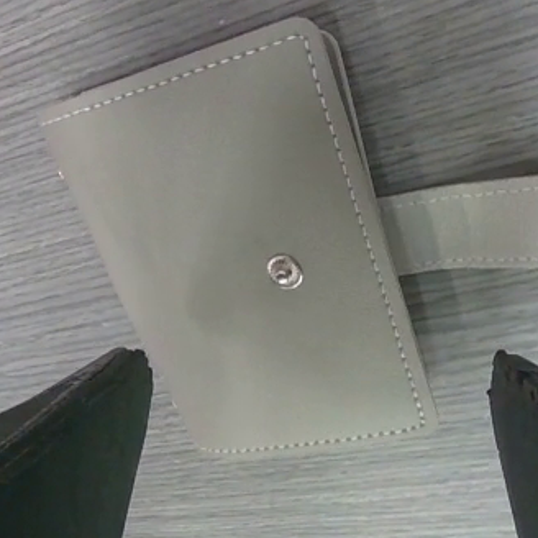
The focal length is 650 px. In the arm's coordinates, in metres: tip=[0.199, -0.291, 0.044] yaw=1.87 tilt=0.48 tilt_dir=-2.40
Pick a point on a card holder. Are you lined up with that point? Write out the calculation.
Card holder: pixel (241, 238)
Going straight down, the gripper lands at: (328, 347)
Offset right in the picture ≈ -0.020 m
Offset up in the picture ≈ 0.027 m
Picture right, in the arm's axes = (cos(yaw), sin(yaw)) = (cos(1.87), sin(1.87)) = (-0.295, 0.956)
Picture up, in the arm's axes = (-sin(yaw), cos(yaw)) = (-0.956, -0.295)
Move = offset right × picture right + offset up × picture up = -0.020 × (-0.295, 0.956) + 0.027 × (-0.956, -0.295) = (-0.020, -0.027) m
Goal = tip + move = (0.199, -0.291) + (-0.020, -0.027) = (0.179, -0.318) m
Distance to move = √((-0.020)² + (-0.027)²) = 0.034 m
Lined up (within 0.02 m)? 0.034 ≥ 0.02, so no
